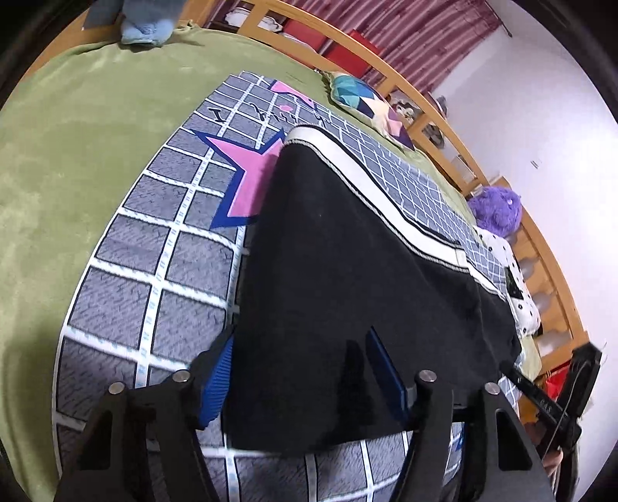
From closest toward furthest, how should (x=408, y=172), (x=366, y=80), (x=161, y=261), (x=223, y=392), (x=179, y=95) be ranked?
(x=223, y=392) < (x=161, y=261) < (x=179, y=95) < (x=408, y=172) < (x=366, y=80)

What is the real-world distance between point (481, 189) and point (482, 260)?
1.014 m

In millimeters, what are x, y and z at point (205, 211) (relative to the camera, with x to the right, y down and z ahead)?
(-65, -37, 143)

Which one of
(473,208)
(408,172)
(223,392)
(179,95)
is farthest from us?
(473,208)

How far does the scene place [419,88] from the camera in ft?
5.836

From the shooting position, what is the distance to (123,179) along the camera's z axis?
11.7cm

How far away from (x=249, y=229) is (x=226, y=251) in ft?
0.093

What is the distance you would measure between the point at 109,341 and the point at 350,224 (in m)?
0.175

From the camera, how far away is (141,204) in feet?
0.382

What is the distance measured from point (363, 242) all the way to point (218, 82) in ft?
1.138

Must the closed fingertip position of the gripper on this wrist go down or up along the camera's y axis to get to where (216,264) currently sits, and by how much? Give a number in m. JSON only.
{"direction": "up", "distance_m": 0.037}

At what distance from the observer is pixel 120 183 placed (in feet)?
0.375

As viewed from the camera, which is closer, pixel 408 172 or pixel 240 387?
pixel 240 387

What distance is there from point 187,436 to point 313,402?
2.81 inches

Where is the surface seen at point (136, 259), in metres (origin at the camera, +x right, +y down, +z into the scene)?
(-0.087, -0.004, 0.101)

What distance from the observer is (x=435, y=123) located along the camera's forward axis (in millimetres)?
918

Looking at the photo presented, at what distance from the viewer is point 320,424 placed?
3.97 inches

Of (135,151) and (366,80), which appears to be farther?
(366,80)

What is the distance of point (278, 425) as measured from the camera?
0.090m

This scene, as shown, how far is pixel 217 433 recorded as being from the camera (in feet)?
0.267

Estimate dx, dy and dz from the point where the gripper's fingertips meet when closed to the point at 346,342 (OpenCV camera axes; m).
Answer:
(0.024, 0.008, 0.000)

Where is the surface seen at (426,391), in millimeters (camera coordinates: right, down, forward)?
(41, 42, 66)

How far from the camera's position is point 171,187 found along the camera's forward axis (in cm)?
13.7

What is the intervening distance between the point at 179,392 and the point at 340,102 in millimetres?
754

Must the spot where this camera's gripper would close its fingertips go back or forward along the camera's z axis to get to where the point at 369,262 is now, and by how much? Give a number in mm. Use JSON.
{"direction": "forward", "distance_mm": 46}

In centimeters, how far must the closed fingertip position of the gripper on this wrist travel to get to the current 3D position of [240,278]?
4.7

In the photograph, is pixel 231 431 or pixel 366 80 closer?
pixel 231 431
